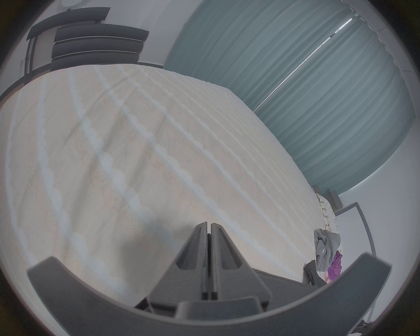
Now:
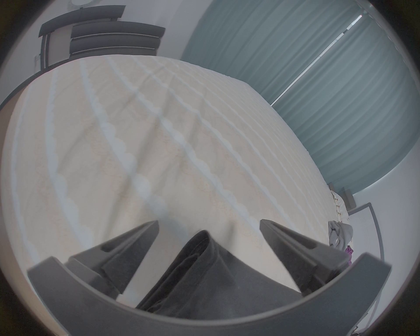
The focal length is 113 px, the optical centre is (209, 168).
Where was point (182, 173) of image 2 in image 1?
[121, 228]
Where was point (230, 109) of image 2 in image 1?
[200, 123]
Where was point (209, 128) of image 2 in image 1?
[164, 157]
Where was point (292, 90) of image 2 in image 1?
[276, 94]
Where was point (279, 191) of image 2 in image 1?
[255, 221]
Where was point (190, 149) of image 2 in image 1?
[133, 193]
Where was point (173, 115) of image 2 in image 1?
[118, 146]
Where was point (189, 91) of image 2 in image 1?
[150, 105]
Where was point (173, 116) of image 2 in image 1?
[118, 147]
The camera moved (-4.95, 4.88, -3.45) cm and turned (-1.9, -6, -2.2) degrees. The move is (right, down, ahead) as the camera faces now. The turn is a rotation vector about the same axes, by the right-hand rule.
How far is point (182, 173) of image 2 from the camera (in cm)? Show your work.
Match in image 1: (121, 228)
Lens distortion: too large to triangulate
Depth by eye ~ 13.5 cm
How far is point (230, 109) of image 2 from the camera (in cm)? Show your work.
Match in image 1: (200, 123)
Lens distortion: too large to triangulate
Depth by eye ~ 30.4 cm
